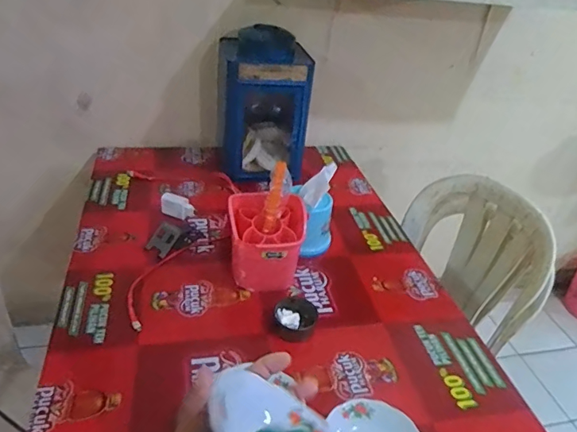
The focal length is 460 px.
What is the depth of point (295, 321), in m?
0.90
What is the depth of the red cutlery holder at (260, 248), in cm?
99.2
